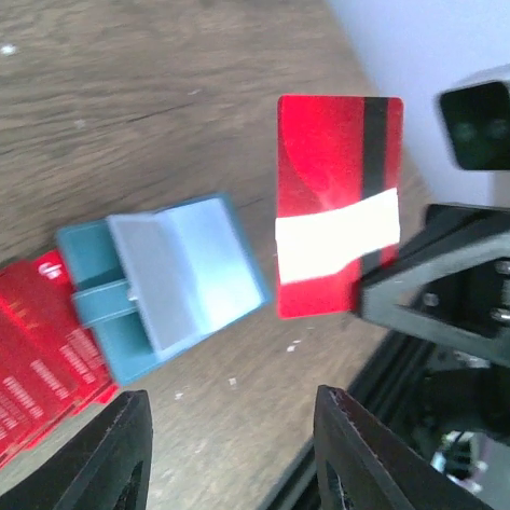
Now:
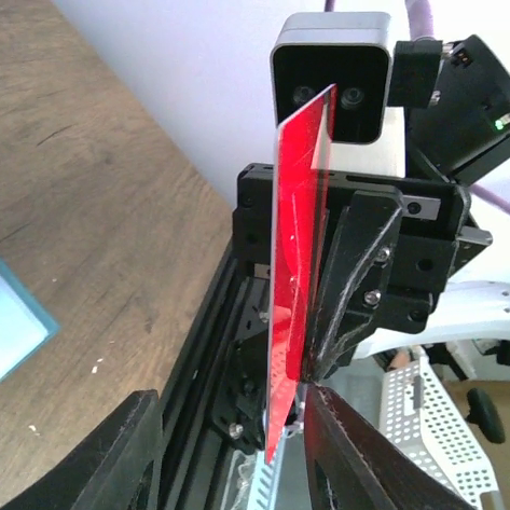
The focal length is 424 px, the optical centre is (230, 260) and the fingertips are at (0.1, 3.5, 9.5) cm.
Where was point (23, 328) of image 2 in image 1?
[246, 289]
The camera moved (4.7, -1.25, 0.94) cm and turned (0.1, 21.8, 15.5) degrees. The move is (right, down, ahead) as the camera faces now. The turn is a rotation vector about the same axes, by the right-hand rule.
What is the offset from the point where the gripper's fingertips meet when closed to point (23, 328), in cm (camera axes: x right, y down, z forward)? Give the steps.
In image 1: (246, 289)
Lens distortion: small
Without the rotation = (246, 289) rotated by (-0.1, -21.8, -15.5) degrees = (89, 309)
Disparity in x = 89 − 23 = 66 px
Pixels from centre = 89 − 230 = -141 px
Depth = (focal length × move right − pixels from centre × move ahead) / disparity = (424 × 4.7 − (-141) × 0.94) / 66 = (1992.8 − (-132.54)) / 66 = 2125.34 / 66 = 32.2 cm
Right of the camera ≈ -15.9 cm
Down from the camera ≈ 5.2 cm
Offset = (right, down, depth) − fingertips = (-15.9, 5.2, 32.2) − (0.1, 3.5, 9.5) = (-16.0, 1.7, 22.7) cm
Between the fingers? no
